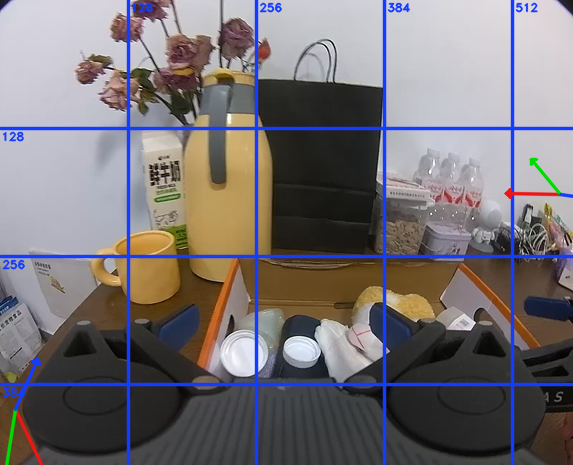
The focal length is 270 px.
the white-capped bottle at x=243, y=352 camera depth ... 8 inches.
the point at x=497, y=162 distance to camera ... 21 inches.
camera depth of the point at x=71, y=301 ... 32 inches.
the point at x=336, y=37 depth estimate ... 18 inches.
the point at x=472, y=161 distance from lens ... 20 inches.
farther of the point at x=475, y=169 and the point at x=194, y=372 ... The point at x=475, y=169.
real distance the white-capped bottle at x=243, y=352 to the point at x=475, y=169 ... 25 inches.
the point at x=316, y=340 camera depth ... 9 inches.
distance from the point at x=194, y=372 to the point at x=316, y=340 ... 7 inches.
